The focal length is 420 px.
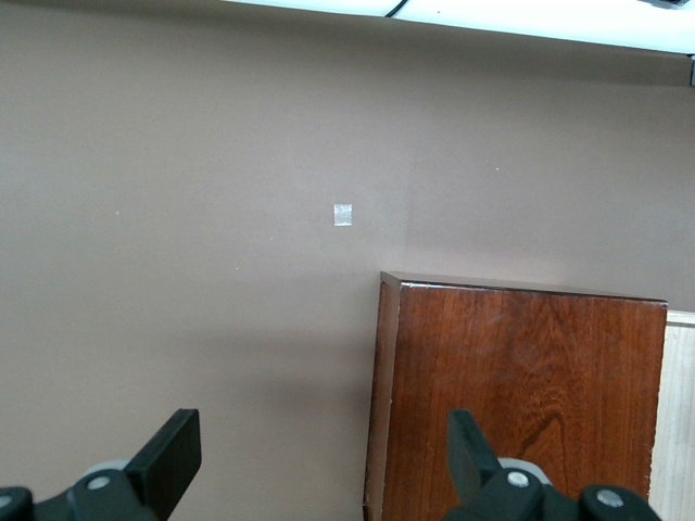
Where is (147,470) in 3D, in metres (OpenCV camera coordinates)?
(-0.056, 0.057, 0.115)

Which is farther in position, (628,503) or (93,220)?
(93,220)

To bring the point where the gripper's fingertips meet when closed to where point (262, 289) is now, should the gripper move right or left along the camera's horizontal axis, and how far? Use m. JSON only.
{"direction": "left", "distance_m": 0.114}

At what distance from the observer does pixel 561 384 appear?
1.280ft

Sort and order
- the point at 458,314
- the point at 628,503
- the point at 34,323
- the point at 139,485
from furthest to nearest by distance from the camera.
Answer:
the point at 34,323 → the point at 458,314 → the point at 139,485 → the point at 628,503

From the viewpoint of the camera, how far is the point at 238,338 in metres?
0.591

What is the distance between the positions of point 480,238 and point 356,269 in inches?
7.19

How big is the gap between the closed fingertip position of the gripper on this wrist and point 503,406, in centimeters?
28.0

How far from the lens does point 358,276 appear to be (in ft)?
1.955

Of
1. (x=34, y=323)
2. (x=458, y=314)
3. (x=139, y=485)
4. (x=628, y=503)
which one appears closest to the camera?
(x=628, y=503)

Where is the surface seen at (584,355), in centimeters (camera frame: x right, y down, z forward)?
(21.9, 8.4, 39.1)

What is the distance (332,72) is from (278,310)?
0.345 meters

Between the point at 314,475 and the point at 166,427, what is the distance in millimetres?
523

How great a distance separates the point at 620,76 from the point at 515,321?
458 mm

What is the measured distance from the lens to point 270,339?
593 mm

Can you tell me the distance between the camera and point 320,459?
23.50 inches

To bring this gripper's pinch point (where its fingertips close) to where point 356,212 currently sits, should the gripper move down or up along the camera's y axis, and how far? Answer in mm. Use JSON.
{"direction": "up", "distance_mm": 137}

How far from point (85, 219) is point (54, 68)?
0.212 meters

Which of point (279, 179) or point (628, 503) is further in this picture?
point (279, 179)

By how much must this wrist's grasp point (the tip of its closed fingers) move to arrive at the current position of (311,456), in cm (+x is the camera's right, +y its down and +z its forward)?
(-4.6, 21.0, 43.2)

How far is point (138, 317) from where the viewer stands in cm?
58.7

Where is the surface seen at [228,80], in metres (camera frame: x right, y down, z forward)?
(-0.171, -0.258, 0.585)

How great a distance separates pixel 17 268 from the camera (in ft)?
1.906

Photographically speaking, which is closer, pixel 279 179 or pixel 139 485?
pixel 139 485

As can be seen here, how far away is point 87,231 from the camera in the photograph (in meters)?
0.583

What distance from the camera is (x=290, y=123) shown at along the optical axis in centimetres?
58.9

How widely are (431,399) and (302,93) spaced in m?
0.441
